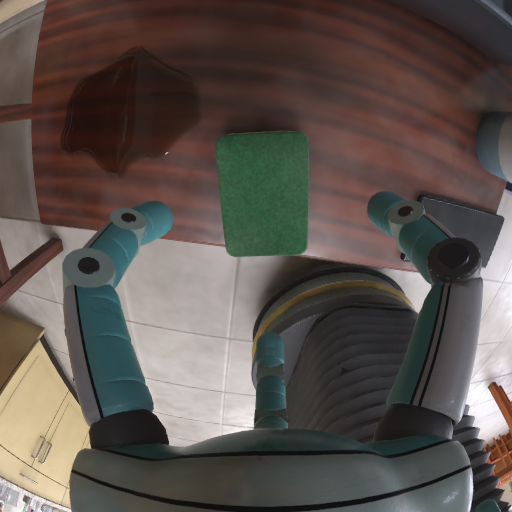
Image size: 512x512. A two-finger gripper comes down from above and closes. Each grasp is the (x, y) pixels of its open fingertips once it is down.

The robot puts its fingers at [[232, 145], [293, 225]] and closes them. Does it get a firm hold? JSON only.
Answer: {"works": false, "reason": "too_narrow"}

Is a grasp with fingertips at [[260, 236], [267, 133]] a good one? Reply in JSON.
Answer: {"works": false, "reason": "too_narrow"}

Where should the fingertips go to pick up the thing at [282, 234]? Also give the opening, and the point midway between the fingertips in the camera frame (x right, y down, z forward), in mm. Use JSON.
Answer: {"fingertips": [[210, 194], [318, 188]], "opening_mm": 88, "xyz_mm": [7, -53, 204]}

